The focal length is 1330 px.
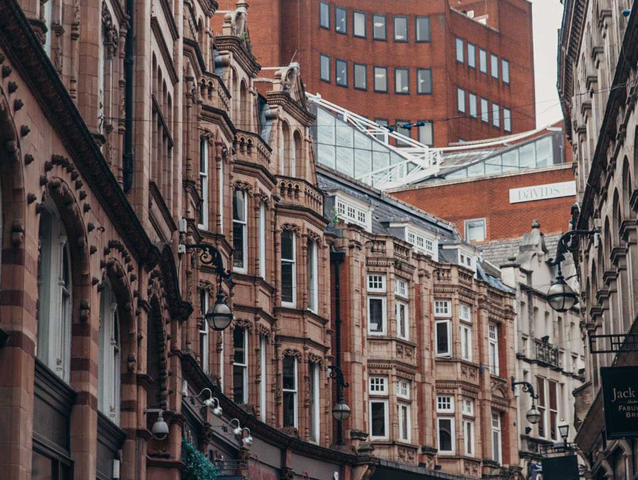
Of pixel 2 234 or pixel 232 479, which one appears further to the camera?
pixel 232 479

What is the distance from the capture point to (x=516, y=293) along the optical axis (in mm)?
62999

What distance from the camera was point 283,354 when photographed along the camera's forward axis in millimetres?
43387

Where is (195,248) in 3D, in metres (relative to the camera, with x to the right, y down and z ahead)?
(-3.17, 0.22, 34.00)

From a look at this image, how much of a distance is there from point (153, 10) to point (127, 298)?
7.19m

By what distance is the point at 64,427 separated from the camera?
60.7 ft

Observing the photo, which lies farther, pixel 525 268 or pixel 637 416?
pixel 525 268

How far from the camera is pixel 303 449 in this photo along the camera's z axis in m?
44.4

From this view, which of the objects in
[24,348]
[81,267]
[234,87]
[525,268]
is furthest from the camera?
[525,268]

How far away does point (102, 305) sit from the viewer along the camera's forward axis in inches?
860

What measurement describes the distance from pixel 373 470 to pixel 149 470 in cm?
2381

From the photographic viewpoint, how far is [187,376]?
3092cm

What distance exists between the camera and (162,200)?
27.3 metres

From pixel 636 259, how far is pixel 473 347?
106ft

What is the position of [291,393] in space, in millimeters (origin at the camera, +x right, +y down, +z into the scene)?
(-915, 5164, 44532)

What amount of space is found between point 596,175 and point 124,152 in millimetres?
13168

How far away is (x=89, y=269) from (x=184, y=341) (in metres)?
12.8

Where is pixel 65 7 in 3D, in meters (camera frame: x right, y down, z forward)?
(-3.83, -3.51, 19.98)

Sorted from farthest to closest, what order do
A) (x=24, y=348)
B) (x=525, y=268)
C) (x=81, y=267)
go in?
1. (x=525, y=268)
2. (x=81, y=267)
3. (x=24, y=348)

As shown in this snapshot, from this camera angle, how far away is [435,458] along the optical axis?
179 ft

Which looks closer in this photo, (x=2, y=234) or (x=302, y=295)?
(x=2, y=234)

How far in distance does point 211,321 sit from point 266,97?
18881mm

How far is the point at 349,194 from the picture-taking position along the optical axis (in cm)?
5181
